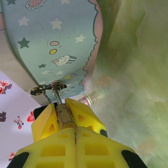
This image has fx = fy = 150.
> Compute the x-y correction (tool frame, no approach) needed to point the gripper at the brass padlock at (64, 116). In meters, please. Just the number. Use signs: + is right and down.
[-0.008, -0.002]
